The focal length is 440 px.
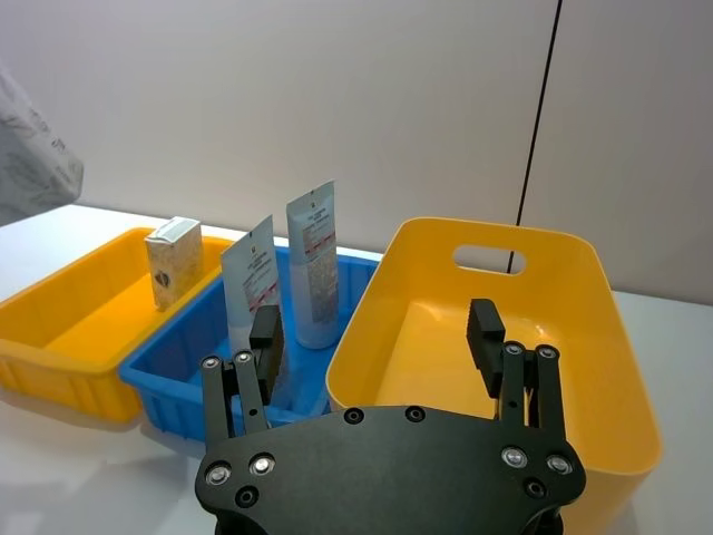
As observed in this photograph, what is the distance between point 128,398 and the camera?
376mm

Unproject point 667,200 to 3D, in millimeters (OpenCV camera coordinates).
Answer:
(376, -80, 527)

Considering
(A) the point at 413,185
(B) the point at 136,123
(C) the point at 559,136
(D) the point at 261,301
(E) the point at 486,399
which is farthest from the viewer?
(B) the point at 136,123

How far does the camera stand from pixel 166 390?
33.1 centimetres

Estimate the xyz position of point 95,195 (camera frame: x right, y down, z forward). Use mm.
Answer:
(-474, -126, 782)

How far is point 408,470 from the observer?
0.10 metres

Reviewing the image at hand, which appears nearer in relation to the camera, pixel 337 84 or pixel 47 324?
pixel 47 324

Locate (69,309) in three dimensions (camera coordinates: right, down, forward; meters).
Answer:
(-0.319, 0.048, 0.479)

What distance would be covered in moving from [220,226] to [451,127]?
414 mm

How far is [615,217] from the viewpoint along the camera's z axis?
21.84 inches

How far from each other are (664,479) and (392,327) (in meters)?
0.27

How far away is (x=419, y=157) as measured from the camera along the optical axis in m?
0.59

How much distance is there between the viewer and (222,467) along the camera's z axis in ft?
0.36

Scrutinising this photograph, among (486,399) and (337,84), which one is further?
(337,84)

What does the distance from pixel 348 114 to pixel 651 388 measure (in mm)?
473

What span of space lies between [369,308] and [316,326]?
9.5 cm

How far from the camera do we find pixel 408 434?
0.11m

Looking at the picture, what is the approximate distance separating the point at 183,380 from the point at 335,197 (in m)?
0.34

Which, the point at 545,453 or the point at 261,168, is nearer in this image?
the point at 545,453

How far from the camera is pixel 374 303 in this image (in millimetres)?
391

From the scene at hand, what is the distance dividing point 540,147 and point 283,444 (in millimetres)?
529

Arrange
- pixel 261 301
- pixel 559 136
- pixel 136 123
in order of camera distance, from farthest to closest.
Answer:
pixel 136 123 → pixel 559 136 → pixel 261 301

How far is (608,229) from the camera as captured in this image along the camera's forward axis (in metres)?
0.56
